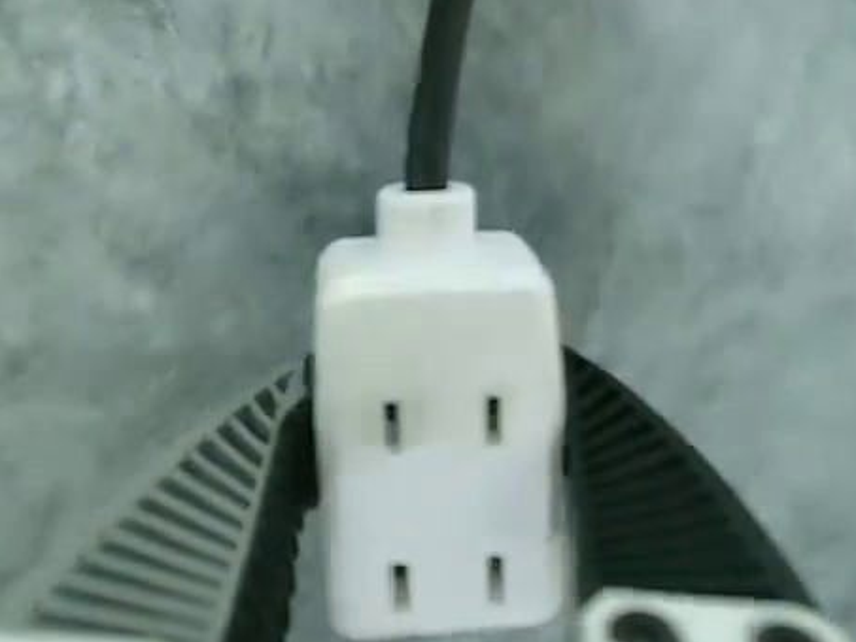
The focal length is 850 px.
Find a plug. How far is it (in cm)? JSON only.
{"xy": [435, 327], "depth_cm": 10.6}
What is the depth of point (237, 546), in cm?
8.8
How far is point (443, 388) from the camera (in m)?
0.107
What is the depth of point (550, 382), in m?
0.108
